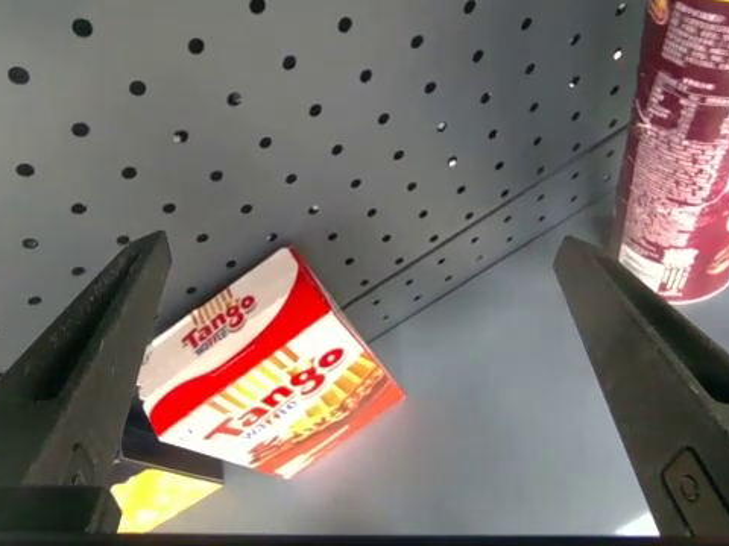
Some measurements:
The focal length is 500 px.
Input: What's the distance to the spot at (454,281) from the camera position, in cm?
Output: 35.8 cm
Input: How far off is the spot at (567,260) from whoever took this picture, in cm?
Output: 12.4 cm
Input: What distance separates the spot at (240,492) from the camera, in cm?
Output: 33.2 cm
Input: In the actual world, the spot at (454,281) is how far from the spot at (608,43), in cm?
Output: 16.6 cm
Input: Estimate the distance between the camera and the spot at (183,480). (in cm)
Output: 30.4 cm
Input: How far from the camera would you say the spot at (73,340) is, in cm?
Output: 8.4 cm
Input: Checking: how far is the spot at (608,43) from my camera right now, in cm?
Output: 25.7 cm
